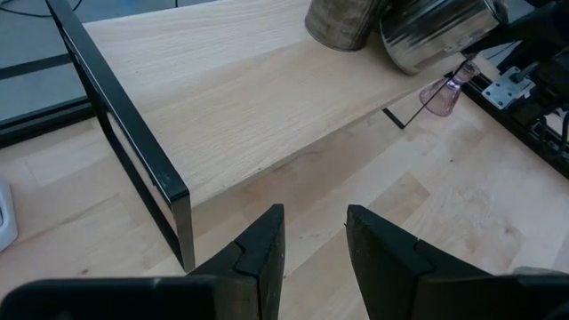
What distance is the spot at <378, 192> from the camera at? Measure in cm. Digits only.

41.1

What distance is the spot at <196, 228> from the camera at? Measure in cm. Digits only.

32.5

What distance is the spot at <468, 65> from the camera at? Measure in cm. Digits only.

49.5

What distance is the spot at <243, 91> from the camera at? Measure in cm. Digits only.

25.0

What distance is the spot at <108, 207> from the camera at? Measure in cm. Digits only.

31.3

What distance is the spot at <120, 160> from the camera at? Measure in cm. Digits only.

34.3

